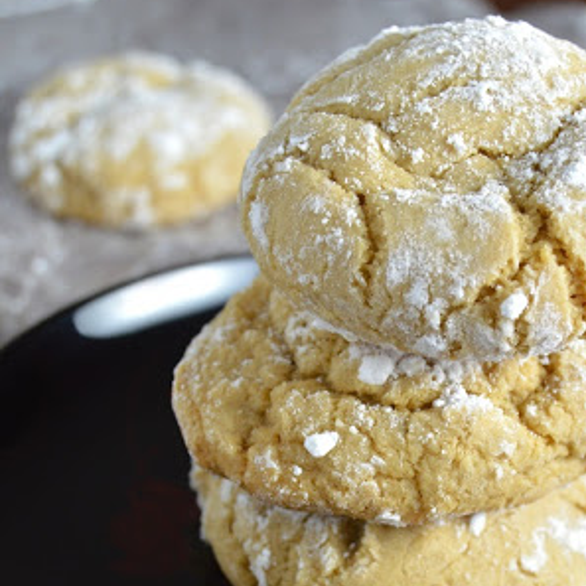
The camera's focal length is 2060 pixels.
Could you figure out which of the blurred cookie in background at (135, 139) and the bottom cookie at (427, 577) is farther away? blurred cookie in background
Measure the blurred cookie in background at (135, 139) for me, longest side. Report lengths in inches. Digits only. 2.2
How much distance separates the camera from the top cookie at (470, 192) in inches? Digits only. 10.2
